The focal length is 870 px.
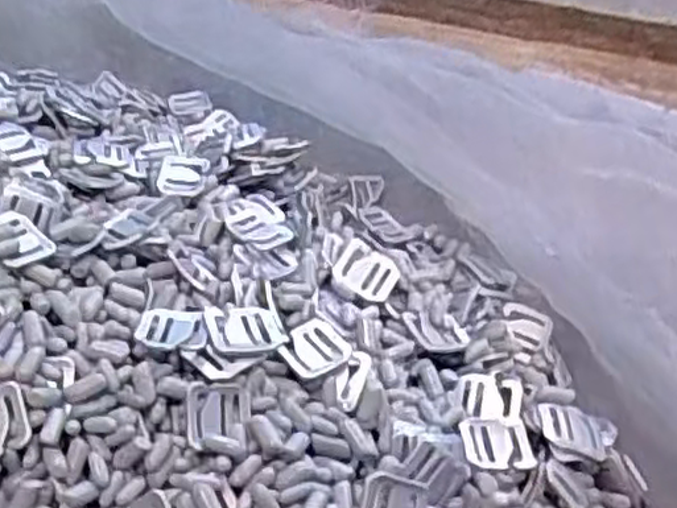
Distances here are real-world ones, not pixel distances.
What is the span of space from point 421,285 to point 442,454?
14.4 centimetres

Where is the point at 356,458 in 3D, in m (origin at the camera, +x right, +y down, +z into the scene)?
(0.008, 0.097, 0.418)

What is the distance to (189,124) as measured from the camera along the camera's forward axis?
621 mm

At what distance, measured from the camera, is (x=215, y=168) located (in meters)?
0.554

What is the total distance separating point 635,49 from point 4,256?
2.811 feet

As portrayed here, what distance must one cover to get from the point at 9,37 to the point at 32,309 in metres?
0.428

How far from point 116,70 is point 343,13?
0.424 m

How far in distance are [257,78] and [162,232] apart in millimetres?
222

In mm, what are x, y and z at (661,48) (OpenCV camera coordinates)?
(356, -230, 1074)

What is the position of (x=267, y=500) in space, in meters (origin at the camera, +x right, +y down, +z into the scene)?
(-0.031, 0.107, 0.376)

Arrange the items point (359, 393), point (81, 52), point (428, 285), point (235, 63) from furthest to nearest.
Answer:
1. point (81, 52)
2. point (235, 63)
3. point (428, 285)
4. point (359, 393)

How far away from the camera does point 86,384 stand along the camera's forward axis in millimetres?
376

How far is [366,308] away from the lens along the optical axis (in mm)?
490

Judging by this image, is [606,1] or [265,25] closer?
[265,25]

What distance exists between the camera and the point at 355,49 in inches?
25.15

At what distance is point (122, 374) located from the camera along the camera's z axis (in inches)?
15.31

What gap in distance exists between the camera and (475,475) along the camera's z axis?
0.447m

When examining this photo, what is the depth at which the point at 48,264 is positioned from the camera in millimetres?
423

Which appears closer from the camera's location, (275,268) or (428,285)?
(275,268)

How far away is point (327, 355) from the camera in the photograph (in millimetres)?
438

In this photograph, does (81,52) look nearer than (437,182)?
No

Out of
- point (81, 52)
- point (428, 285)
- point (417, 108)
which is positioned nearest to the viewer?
point (428, 285)

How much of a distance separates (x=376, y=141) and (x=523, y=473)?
0.257m
